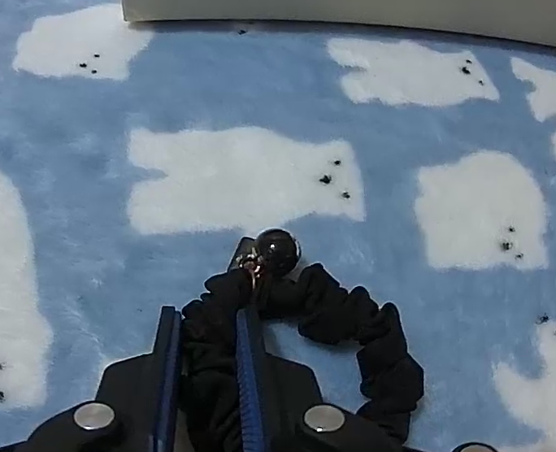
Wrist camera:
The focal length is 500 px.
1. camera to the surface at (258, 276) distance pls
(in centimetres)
Estimated at 13.3 centimetres.
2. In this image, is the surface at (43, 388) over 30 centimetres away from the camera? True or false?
False.
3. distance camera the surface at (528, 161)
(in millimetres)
186 millimetres.
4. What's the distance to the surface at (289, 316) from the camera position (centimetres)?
Roughly 13.6 centimetres from the viewpoint.
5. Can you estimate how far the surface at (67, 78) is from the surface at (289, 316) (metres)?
Roughly 0.120 metres in a straight line.
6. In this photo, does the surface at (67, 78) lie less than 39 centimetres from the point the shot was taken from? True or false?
True.
